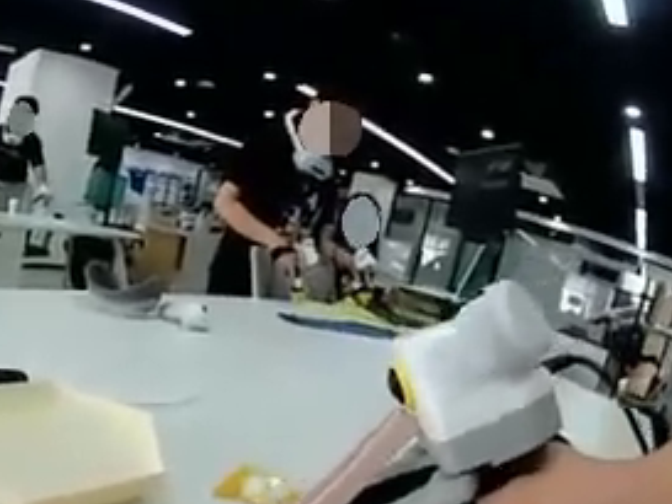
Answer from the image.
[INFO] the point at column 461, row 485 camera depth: 0.20 m
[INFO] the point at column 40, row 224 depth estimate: 2.77 m
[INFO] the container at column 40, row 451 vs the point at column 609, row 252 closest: the container at column 40, row 451
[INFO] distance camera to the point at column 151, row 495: 0.36 m
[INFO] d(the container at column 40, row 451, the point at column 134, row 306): 0.61 m
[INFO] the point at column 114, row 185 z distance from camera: 3.89 m
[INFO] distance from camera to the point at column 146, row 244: 4.52 m
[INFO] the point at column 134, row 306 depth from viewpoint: 0.95 m
